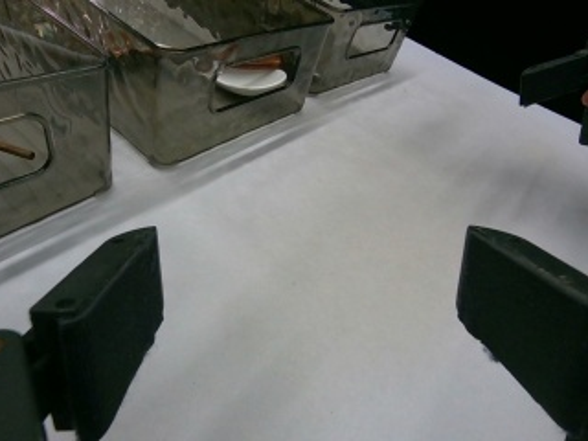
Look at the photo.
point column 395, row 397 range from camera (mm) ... 184
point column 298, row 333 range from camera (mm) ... 193
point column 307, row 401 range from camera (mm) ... 172
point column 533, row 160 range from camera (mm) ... 396
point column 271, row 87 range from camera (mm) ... 282
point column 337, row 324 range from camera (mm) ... 203
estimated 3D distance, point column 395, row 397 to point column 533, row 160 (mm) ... 316
